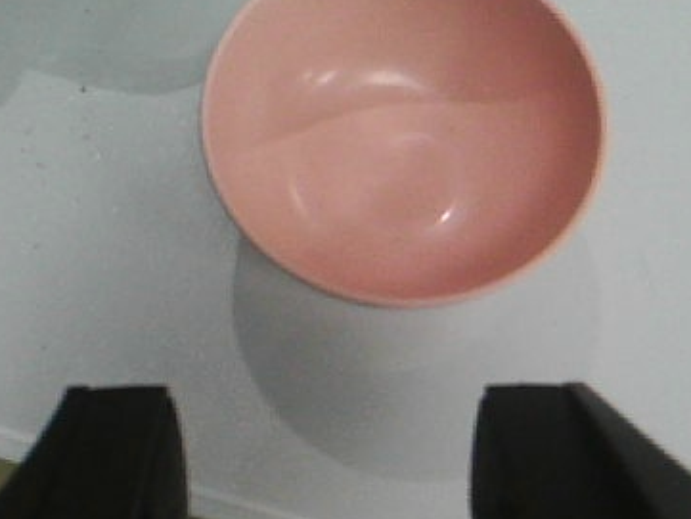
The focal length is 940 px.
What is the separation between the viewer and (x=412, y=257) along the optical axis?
1.130 ft

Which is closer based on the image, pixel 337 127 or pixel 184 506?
pixel 184 506

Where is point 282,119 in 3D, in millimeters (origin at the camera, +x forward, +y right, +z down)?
(351, -24, -53)

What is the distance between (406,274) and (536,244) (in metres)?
0.051

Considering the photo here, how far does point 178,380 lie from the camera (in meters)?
0.342

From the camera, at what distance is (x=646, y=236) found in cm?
36.6

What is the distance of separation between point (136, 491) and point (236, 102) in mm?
248

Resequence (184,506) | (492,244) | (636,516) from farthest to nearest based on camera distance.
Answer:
(492,244), (184,506), (636,516)

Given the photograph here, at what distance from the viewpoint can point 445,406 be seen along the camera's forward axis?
0.345 m

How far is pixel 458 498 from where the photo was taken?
13.21 inches

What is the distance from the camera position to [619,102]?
1.254ft

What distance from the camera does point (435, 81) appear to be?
0.369 meters

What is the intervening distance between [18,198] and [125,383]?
0.085 meters

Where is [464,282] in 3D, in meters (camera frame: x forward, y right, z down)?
(0.311, 0.039, 0.007)

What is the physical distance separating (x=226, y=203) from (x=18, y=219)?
10.5cm

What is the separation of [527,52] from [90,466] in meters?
0.287

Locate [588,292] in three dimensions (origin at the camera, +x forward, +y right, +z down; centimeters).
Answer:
(35.9, 9.1, 1.2)

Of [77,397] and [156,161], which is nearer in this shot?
[77,397]

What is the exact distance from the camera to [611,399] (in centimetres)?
34.8

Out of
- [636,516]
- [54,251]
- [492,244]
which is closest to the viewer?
[636,516]

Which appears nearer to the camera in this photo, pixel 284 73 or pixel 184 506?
pixel 184 506

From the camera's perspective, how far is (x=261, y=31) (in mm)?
335

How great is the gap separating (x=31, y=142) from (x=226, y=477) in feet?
0.492
